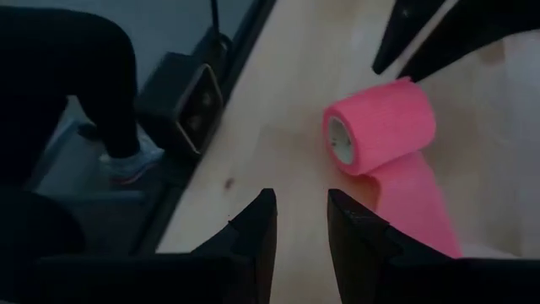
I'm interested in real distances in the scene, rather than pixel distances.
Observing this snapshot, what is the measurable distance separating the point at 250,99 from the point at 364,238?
0.156 m

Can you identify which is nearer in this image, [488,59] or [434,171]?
[434,171]

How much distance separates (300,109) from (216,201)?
8.9cm

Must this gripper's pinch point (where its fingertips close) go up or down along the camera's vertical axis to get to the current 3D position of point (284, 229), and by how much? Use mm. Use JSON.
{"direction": "down", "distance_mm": 26}

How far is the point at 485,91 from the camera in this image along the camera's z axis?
21.1 cm

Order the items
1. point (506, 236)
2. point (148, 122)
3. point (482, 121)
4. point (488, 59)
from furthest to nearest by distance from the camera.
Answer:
1. point (488, 59)
2. point (482, 121)
3. point (506, 236)
4. point (148, 122)

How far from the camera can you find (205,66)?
15.3cm

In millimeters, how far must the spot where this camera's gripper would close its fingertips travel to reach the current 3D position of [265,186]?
67

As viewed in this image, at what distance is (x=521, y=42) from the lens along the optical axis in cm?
23.5

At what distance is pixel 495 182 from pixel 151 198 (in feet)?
0.724

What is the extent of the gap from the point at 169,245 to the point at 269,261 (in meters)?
0.097

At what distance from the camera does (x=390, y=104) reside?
0.469ft

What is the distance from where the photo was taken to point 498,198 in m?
0.173

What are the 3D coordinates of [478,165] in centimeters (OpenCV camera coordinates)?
(13.8, 0.8, 18.3)

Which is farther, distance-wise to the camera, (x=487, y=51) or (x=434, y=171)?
(x=487, y=51)

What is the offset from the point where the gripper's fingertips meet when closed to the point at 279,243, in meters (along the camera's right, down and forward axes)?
(-0.007, 0.033, 0.049)

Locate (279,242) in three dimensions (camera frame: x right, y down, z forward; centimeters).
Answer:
(0.4, 5.1, 15.9)

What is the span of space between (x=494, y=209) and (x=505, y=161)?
0.126 ft

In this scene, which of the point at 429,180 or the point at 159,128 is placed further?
the point at 429,180

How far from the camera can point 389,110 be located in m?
0.142

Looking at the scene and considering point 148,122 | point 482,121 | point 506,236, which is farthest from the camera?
point 482,121

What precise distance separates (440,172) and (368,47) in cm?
11.7

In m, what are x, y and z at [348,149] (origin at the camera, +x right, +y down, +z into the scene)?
(0.042, -0.002, 0.153)

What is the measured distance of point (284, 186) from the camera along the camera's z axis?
17.4cm

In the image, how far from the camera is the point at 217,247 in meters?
0.061

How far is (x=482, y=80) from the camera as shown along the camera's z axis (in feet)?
0.709

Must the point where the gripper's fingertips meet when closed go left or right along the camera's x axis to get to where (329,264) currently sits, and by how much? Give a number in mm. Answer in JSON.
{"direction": "right", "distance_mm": 21}
